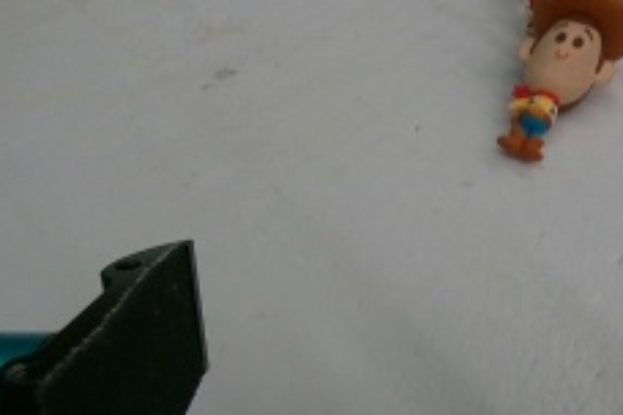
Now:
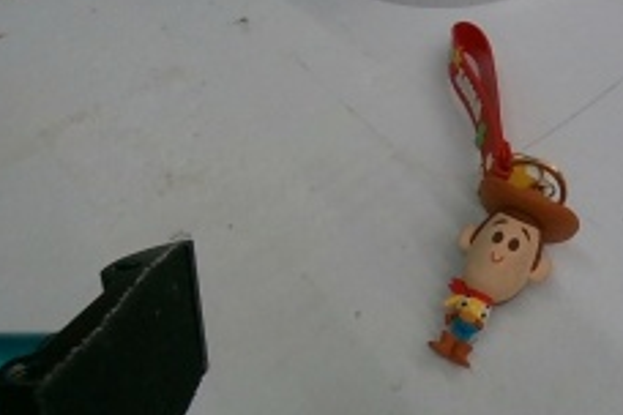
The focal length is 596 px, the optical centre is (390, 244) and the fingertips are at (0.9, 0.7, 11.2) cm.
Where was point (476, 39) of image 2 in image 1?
out of view
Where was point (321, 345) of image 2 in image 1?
[382, 152]
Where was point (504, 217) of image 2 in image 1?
[565, 22]
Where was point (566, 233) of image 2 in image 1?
out of view
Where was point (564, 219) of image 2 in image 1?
out of view
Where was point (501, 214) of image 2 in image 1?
[562, 20]
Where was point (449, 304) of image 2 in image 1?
[514, 107]
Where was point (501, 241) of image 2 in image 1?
[565, 40]
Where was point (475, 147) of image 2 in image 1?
out of view
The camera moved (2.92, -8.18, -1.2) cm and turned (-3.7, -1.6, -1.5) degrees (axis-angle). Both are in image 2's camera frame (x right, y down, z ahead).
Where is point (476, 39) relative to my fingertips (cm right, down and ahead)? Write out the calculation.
Match in image 1: out of view, so can't triangulate
Depth ≈ 28.8 cm
Right of the camera = (x - centre x) * depth / focal length = (476 - 390) * 28.8 / 596 = 4.2 cm
Down from the camera = (y - centre y) * depth / focal length = (39 - 244) * 28.8 / 596 = -9.9 cm
From the fingertips = (right, down, depth) - fingertips = (4.2, -9.9, 28.8) - (0.9, 0.7, 11.2) = (3.3, -10.6, 17.6) cm
Between the fingers? no
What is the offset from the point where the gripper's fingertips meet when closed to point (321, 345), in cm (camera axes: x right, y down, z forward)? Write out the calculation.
Match in image 1: (382, 152)
Lens distortion: small
With the camera's turn undone = (382, 152) rotated by (3.7, 1.6, 1.5) degrees = (402, 112)
Parallax in y = 112 - 345 = -233 px
Pixels from centre = 112 - 244 = -132 px
Depth = (focal length * move down - pixels from centre * move ahead) / parallax = (596 * (-8.18) - (-132) * (-1.2)) / (-233) = (-4875.28 - 158.4) / (-233) = -5033.68 / (-233) = 21.6 cm
Right of the camera = (x - centre x) * depth / focal length = (321 - 390) * 21.6 / 596 = -2.5 cm
Down from the camera = (y - centre y) * depth / focal length = (345 - 244) * 21.6 / 596 = 3.7 cm
From the fingertips = (right, down, depth) - fingertips = (-2.5, 3.7, 21.6) - (0.9, 0.7, 11.2) = (-3.4, 3.0, 10.4) cm
Between the fingers? no
